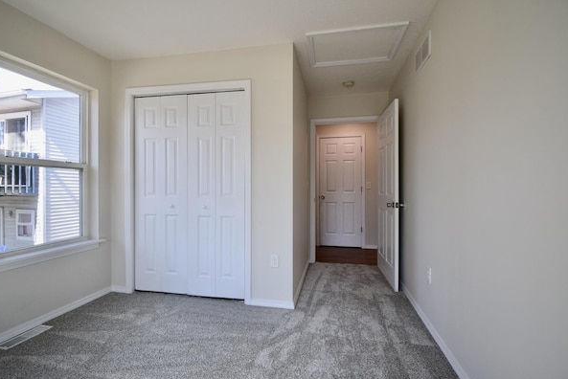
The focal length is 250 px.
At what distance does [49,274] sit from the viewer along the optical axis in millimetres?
2118

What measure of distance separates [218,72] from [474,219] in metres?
2.43

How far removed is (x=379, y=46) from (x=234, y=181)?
1939 mm

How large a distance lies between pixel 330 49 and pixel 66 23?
2.33 metres

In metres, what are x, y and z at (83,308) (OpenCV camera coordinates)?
(-1.87, 1.11, 2.31)

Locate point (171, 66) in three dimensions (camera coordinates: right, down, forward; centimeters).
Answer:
(-117, -129, 259)

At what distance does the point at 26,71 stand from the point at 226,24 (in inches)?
66.5

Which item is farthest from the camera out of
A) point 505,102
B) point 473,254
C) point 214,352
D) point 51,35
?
point 51,35

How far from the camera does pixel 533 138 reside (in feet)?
3.16

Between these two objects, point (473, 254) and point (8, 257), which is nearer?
point (473, 254)

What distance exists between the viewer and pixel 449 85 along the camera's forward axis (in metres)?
1.67

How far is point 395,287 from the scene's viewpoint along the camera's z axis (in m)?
2.71

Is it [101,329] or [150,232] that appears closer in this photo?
[101,329]

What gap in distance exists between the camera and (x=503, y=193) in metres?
1.14

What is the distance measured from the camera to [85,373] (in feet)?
4.95

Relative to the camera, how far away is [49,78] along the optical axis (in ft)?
7.17

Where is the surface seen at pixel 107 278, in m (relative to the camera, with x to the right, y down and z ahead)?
(-1.91, 0.96, 2.68)

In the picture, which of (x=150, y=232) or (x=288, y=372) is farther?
(x=150, y=232)

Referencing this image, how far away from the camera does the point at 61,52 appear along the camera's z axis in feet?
7.27

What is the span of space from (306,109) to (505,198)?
2873 millimetres

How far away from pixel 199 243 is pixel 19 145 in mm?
1675

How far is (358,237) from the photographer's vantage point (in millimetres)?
4919

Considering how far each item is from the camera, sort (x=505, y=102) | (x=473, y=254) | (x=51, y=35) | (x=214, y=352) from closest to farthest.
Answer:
(x=505, y=102) < (x=473, y=254) < (x=214, y=352) < (x=51, y=35)
